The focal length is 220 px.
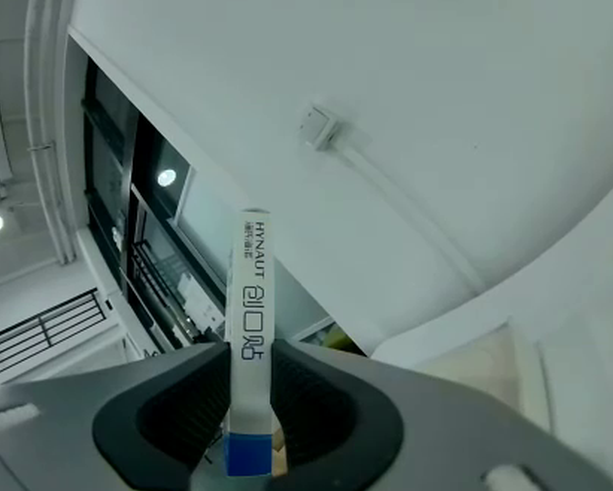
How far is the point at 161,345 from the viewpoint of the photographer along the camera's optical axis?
101.77 inches

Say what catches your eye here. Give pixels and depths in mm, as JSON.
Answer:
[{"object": "package", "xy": [251, 303], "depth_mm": 106}]

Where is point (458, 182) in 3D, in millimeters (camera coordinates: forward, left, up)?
(420, -308, 118)

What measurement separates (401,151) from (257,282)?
1.507 feet

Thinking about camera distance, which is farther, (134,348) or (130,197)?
(134,348)

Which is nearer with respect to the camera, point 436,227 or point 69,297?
point 436,227

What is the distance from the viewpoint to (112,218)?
8.266 feet

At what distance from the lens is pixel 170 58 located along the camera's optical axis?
1.940ft

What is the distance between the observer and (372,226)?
53.7 centimetres

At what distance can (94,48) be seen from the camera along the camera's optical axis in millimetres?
766

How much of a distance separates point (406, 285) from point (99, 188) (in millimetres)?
4011

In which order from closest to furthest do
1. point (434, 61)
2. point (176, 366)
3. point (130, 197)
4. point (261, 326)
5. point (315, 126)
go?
1. point (176, 366)
2. point (261, 326)
3. point (434, 61)
4. point (315, 126)
5. point (130, 197)

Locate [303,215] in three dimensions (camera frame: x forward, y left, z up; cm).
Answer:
(60.7, 0.7, 8.0)

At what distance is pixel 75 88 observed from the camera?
149.1 cm

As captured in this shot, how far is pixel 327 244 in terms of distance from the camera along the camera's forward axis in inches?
23.78

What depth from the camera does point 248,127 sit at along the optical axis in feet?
1.896

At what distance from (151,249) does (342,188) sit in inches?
82.03

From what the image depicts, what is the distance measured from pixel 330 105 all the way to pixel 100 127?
105.17 inches
